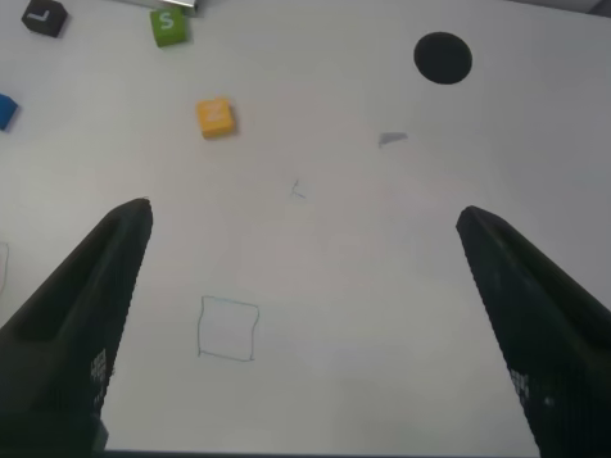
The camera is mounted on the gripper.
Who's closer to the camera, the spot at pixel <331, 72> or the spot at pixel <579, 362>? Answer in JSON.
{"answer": "spot at pixel <579, 362>"}
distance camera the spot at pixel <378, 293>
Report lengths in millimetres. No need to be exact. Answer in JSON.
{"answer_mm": 373}
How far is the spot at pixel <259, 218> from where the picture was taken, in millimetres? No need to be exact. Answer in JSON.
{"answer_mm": 374}
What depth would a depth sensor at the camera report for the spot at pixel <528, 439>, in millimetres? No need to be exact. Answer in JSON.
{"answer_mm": 361}
